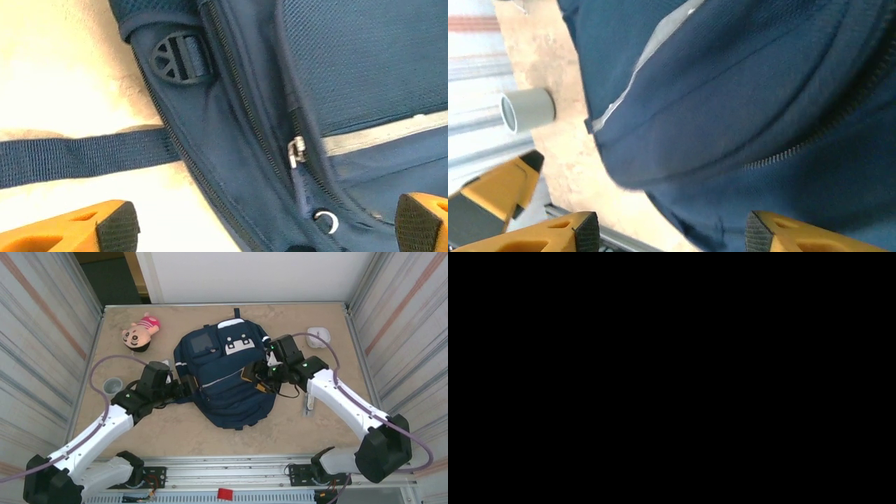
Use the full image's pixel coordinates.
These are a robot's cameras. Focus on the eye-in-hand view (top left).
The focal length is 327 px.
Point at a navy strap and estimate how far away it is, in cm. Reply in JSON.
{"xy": [80, 157], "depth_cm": 19.1}
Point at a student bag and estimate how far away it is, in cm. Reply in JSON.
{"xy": [398, 43], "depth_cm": 19.7}
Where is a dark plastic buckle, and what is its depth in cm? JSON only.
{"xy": [176, 57], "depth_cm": 18.4}
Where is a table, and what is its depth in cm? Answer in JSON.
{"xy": [47, 43], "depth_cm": 19.2}
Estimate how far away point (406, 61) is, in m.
0.197
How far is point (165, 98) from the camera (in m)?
0.181
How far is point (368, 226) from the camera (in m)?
0.172
